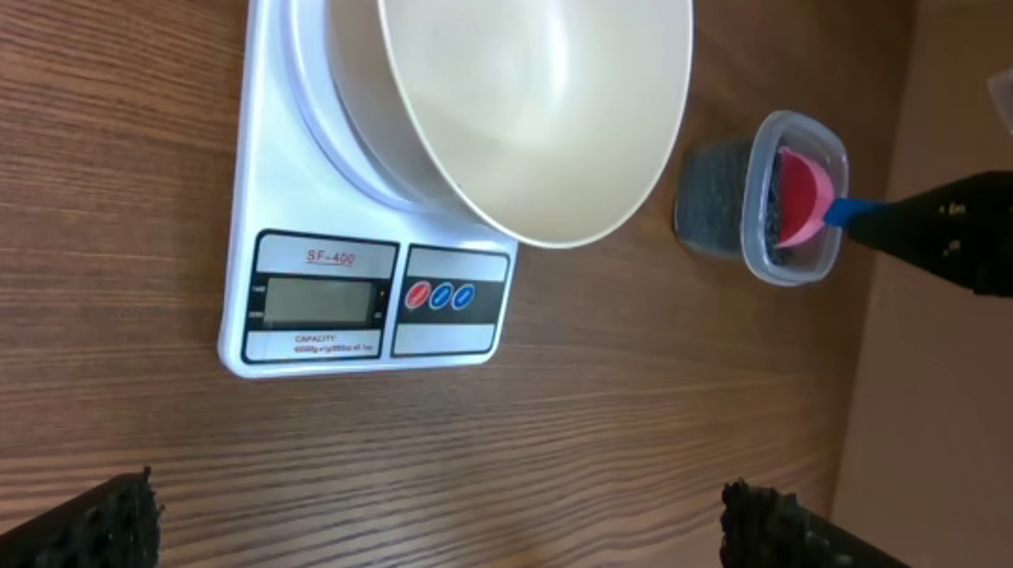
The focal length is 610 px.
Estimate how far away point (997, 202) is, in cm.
32.6
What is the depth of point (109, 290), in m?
0.22
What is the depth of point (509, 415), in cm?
37.5
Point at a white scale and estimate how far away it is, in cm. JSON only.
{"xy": [367, 288], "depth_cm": 27.3}
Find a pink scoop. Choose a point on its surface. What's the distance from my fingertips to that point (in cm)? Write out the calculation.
Where the fingertips would meet: pixel (447, 511), depth ≈ 9.5 cm
Pink scoop: pixel (808, 189), depth ≈ 42.4 cm
Forward = object depth - fingertip depth = 42.4 - 9.5 = 32.9 cm
Right of the fingertips ≈ 25.1 cm
Down from the fingertips ≈ -10.9 cm
Total distance = √(forward² + right² + down²) = √(32.9² + 25.1² + (-10.9)²) = 42.8 cm
